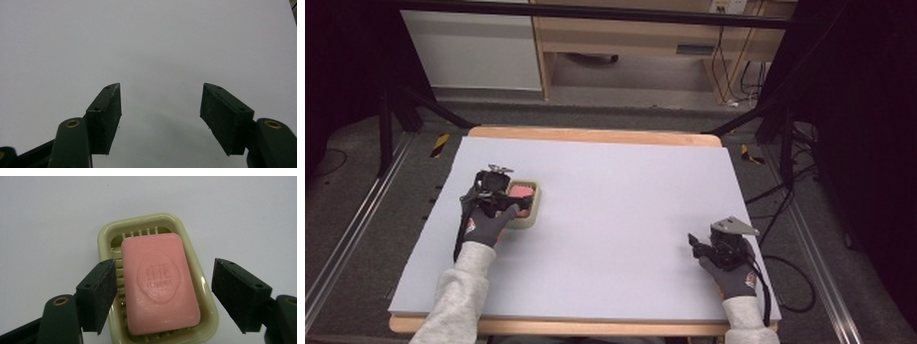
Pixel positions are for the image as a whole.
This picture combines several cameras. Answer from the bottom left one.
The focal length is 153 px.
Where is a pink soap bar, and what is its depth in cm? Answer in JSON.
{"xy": [159, 281], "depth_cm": 11.4}
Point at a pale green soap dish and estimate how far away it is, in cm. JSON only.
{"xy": [204, 281], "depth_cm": 13.0}
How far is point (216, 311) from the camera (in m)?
0.12
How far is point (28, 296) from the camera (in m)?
0.15
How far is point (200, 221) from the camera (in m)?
0.19
